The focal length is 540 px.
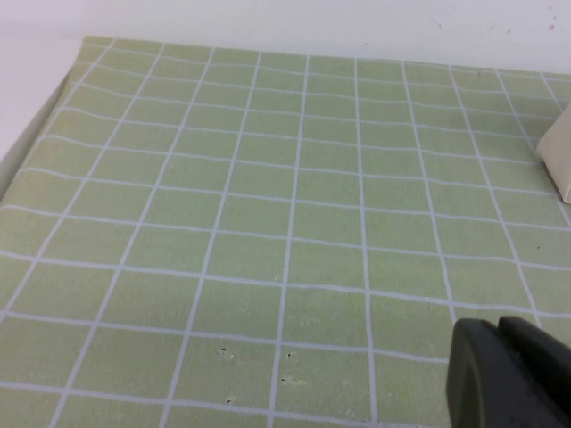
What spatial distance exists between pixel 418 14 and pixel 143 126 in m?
0.312

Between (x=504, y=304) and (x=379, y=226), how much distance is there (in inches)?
3.74

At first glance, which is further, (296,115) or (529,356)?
(296,115)

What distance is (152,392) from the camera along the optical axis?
0.888 ft

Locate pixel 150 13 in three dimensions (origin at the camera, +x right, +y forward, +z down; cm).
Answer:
(-14.2, 58.5, -22.4)

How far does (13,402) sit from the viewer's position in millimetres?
263

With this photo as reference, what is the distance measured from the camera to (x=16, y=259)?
0.336 m

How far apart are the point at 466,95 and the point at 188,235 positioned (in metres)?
0.332

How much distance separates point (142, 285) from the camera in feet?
1.065

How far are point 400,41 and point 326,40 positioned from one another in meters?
0.079

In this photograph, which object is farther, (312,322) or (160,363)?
(312,322)

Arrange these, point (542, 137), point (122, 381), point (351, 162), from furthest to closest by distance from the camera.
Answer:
point (542, 137)
point (351, 162)
point (122, 381)

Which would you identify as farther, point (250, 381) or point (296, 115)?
point (296, 115)

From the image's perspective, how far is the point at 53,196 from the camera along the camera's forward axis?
38.4cm

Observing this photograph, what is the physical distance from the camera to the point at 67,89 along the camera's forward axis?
0.507m

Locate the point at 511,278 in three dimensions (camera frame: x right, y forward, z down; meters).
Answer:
(0.146, 0.345, 0.037)

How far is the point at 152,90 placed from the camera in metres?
0.513

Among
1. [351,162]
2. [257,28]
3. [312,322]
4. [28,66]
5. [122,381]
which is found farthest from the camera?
[257,28]

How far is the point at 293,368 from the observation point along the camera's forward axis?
0.285m

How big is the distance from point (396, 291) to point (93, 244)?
195 millimetres

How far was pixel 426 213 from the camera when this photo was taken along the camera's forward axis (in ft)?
1.286

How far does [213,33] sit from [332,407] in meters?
0.452

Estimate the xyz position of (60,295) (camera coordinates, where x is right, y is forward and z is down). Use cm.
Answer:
(-12.9, 31.6, 4.3)
